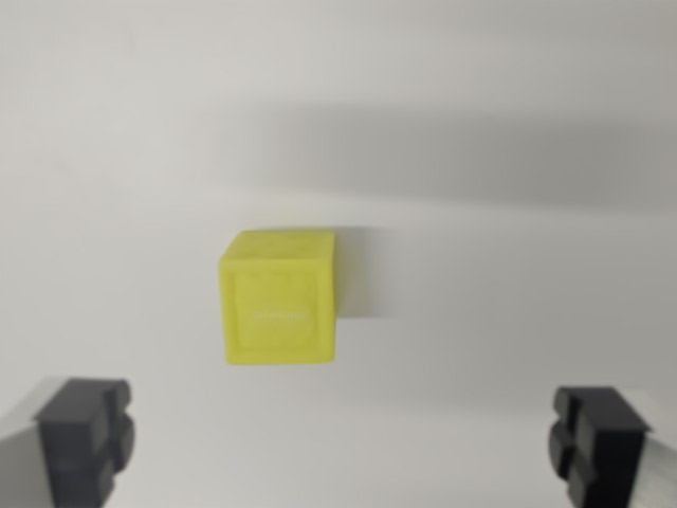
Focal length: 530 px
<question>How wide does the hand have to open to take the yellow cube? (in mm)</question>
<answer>54</answer>
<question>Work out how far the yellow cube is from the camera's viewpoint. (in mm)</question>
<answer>252</answer>
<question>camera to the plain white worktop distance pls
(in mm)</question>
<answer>302</answer>
